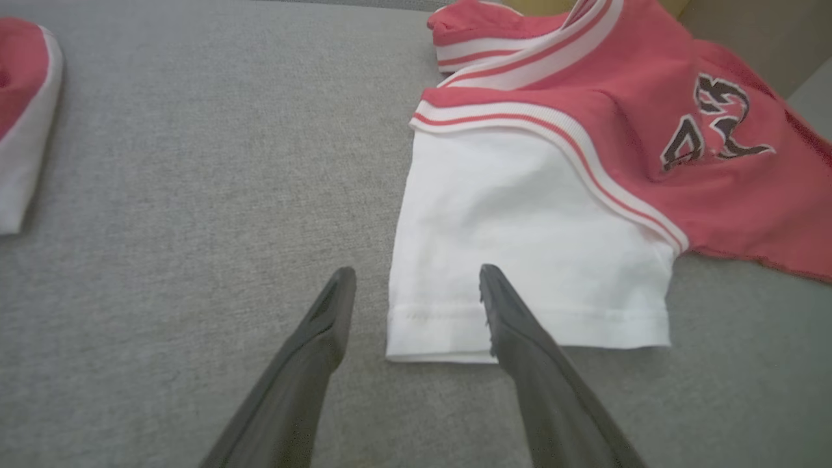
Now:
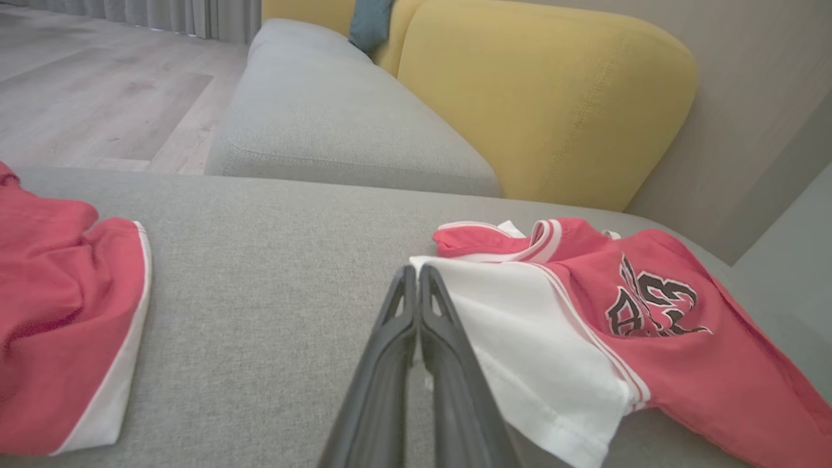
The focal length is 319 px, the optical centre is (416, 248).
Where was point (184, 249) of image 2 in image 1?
[104, 51]
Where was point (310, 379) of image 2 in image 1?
[269, 167]
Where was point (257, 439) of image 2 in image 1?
[204, 224]
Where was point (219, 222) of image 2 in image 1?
[148, 27]
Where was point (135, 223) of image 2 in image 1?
[38, 26]
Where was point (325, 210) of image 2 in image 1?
[284, 15]
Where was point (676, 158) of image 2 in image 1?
out of view
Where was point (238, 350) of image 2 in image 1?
[175, 140]
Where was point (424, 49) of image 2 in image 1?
out of view
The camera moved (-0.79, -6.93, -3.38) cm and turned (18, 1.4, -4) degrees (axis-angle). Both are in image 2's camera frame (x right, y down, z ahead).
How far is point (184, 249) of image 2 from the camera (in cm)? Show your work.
In image 1: (104, 51)
Lens distortion: too large to triangulate
Depth by eye ≈ 23.1 cm
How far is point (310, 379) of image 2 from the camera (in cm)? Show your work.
In image 1: (269, 167)
Lens distortion: small
With the camera's turn undone = (269, 167) rotated by (-18, -1.4, 4) degrees = (267, 258)
Parallax in y = 258 − 379 = -121 px
Pixels from centre = 258 − 248 = 10 px
Depth = (focal length × move down − pixels from centre × move ahead) ÷ parallax = (319 × (-6.93) − 10 × (-3.38)) ÷ (-121) = (-2210.67 − (-33.8)) ÷ (-121) = -2176.87 ÷ (-121) = 18.0 cm
